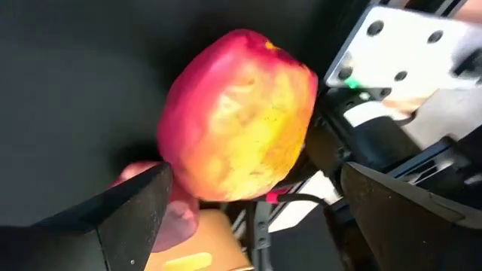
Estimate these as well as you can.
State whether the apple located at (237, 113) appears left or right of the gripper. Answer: Left, judging by the image.
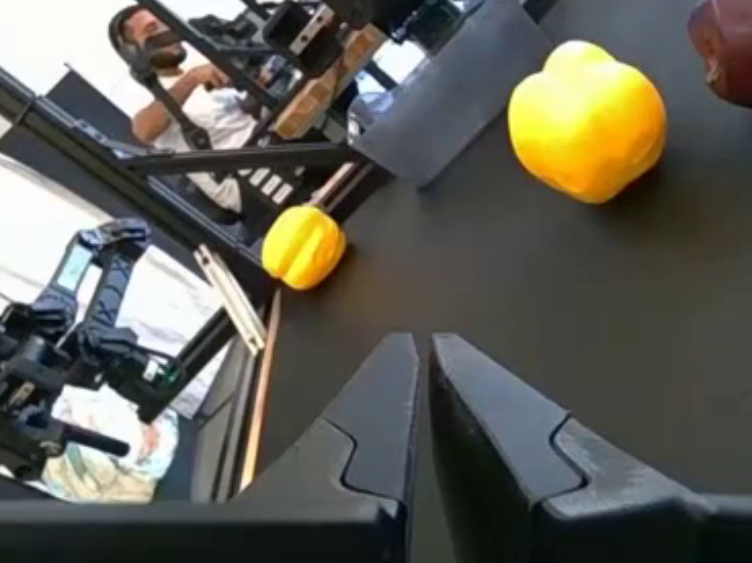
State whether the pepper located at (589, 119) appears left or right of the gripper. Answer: Right, judging by the image.
